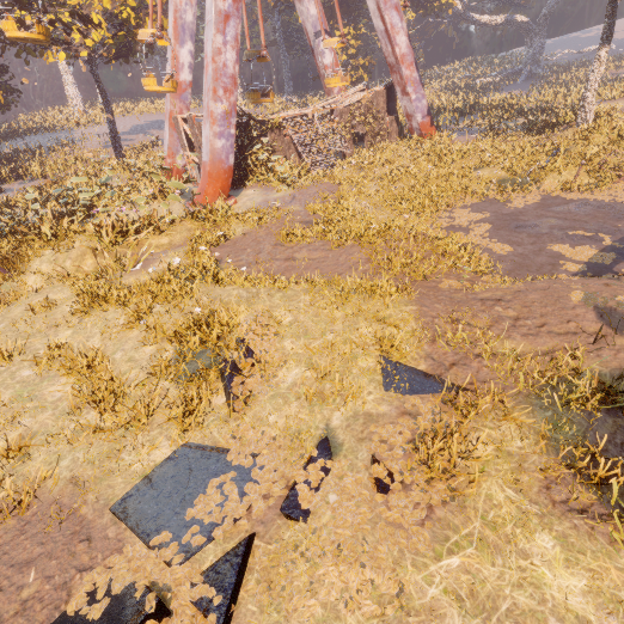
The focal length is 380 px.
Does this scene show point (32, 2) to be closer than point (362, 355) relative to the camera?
No

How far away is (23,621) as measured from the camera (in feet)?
15.3

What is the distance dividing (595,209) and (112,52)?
118ft

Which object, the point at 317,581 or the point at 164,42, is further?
the point at 164,42

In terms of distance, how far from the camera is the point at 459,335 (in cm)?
738

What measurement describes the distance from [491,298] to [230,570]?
7272 mm

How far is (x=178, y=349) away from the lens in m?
8.44

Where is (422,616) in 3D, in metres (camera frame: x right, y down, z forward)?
(1.13, 3.07, 3.90)

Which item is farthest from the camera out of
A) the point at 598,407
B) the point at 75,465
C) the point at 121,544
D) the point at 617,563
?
the point at 75,465

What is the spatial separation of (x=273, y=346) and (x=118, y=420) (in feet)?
10.1

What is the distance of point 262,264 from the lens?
38.6 feet

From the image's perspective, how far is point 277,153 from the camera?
2266 cm

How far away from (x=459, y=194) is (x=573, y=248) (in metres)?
6.37

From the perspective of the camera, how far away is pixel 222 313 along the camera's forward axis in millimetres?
8912

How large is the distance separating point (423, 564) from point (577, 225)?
12.6 metres

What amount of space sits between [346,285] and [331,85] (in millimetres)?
20696

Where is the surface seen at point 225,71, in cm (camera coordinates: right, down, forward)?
(-390, -1097, 1730)

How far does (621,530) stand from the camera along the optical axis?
4.11 meters

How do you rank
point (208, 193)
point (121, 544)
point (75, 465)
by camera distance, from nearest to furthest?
point (121, 544) → point (75, 465) → point (208, 193)

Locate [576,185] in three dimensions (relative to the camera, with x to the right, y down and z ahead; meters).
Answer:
(11.04, -5.26, 15.40)

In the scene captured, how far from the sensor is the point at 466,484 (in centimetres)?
493

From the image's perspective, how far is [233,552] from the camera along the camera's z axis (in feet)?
15.9

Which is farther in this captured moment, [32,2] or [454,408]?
[32,2]
